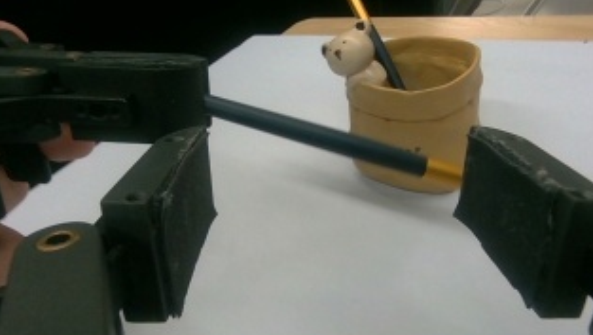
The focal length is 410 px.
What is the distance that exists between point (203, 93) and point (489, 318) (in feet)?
0.530

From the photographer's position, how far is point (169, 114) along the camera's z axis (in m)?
0.125

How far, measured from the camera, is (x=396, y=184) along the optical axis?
0.261m

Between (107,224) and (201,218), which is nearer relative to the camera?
(107,224)

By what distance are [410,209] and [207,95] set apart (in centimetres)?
16.4

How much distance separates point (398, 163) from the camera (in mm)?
133

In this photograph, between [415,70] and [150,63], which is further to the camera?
[415,70]

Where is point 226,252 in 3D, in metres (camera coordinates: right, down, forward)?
(-0.045, 0.055, 0.269)

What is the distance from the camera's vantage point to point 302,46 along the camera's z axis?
50.8cm

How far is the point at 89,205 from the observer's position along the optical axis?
0.356 meters

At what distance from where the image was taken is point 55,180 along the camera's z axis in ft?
1.335

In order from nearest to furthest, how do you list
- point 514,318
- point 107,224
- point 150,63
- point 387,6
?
point 107,224, point 150,63, point 514,318, point 387,6

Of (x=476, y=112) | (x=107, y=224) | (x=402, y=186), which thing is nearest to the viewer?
(x=107, y=224)

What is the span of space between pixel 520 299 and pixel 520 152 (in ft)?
0.437

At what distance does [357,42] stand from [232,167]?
6.42 inches

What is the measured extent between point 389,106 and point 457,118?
0.125 ft

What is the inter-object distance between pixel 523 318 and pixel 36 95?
0.209 meters

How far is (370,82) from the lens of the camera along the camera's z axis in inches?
9.06

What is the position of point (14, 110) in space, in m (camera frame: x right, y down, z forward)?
(-0.079, -0.016, 0.117)

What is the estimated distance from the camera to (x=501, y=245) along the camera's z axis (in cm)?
9.1

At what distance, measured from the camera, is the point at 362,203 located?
269mm

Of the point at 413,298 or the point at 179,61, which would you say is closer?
the point at 179,61

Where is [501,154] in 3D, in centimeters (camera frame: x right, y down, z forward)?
(4.5, -0.3, 9.0)
